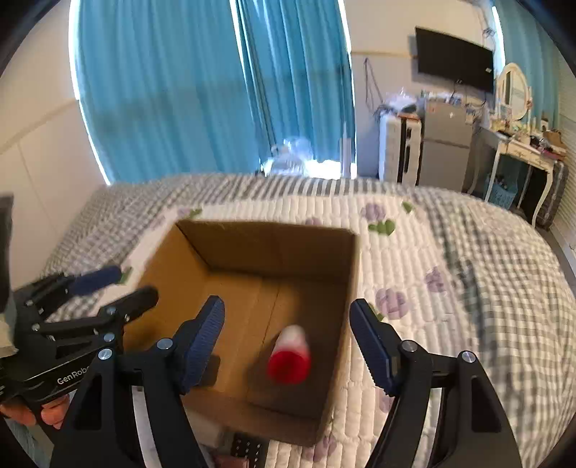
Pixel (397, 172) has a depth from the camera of 143.3 cm.
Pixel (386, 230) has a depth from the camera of 32.0 cm.
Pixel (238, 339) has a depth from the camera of 25.3 cm.
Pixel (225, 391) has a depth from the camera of 20.9 cm.
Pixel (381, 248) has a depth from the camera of 30.3 cm.
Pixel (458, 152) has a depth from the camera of 115.9 cm.
